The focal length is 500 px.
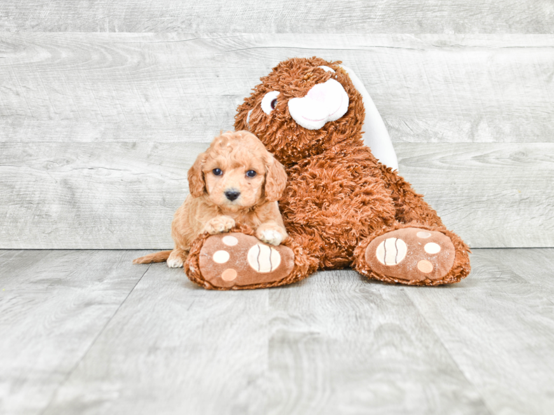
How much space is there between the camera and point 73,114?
1306 millimetres

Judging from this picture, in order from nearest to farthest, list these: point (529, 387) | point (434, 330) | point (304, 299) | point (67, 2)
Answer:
point (529, 387) < point (434, 330) < point (304, 299) < point (67, 2)

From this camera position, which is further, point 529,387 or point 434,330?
point 434,330

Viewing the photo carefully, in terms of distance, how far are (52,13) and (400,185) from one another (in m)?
0.98

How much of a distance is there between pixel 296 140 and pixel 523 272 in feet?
1.92

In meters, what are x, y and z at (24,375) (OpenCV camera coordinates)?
(-0.30, 0.20, 0.59)

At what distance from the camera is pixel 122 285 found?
3.21 ft

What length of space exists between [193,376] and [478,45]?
45.8 inches

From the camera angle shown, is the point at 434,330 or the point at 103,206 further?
the point at 103,206

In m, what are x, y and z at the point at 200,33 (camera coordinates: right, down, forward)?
(-0.20, -0.45, 1.29)

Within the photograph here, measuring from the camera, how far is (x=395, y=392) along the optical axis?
550mm

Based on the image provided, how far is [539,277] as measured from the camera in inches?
41.8

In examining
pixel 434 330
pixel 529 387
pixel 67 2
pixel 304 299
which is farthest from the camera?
pixel 67 2

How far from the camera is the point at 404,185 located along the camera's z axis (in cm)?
113

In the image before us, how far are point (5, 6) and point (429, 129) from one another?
3.78ft

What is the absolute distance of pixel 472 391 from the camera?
55 cm

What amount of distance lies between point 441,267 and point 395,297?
11 centimetres

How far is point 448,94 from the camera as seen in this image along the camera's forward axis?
133 cm

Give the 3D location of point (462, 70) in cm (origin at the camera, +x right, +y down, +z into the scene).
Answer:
(50, -37, 133)

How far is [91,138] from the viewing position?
1.31 m

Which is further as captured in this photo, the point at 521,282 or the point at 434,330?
the point at 521,282

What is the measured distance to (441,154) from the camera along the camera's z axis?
1343 millimetres

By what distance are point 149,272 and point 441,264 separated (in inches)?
23.6
